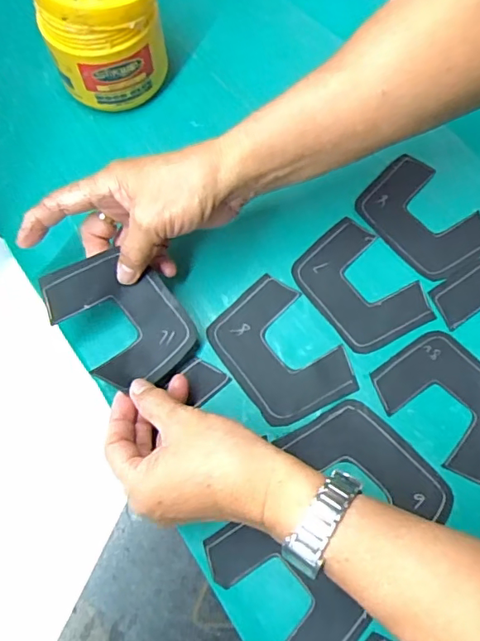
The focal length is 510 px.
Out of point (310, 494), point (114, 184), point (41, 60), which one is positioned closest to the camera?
point (310, 494)

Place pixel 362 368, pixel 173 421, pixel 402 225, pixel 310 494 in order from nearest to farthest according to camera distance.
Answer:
1. pixel 310 494
2. pixel 173 421
3. pixel 362 368
4. pixel 402 225

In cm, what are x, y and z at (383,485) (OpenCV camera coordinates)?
(9.7, 11.2, 34.6)

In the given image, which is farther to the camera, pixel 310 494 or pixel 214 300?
pixel 214 300

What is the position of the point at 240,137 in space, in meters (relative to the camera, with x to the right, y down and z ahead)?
(0.000, -0.114, 0.319)

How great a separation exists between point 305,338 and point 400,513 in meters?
0.155

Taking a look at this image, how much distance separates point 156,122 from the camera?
0.453m

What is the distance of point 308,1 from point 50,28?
251 millimetres

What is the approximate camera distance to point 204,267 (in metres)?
0.405

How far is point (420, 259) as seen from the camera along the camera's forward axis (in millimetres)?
408

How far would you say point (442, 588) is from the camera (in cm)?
22.8

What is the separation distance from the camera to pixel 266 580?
0.327 meters

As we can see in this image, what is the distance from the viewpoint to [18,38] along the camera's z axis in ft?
1.584

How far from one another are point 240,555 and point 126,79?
1.232 feet

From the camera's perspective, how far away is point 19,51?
0.480m

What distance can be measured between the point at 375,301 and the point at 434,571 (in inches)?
8.21

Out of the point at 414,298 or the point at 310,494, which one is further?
the point at 414,298

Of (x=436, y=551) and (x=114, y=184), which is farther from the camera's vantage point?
(x=114, y=184)

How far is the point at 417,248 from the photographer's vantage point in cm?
41.3

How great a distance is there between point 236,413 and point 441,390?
0.150m

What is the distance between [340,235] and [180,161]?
153mm

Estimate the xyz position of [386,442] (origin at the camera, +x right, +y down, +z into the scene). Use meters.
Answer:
(0.102, 0.085, 0.357)

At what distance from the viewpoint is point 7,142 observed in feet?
1.456
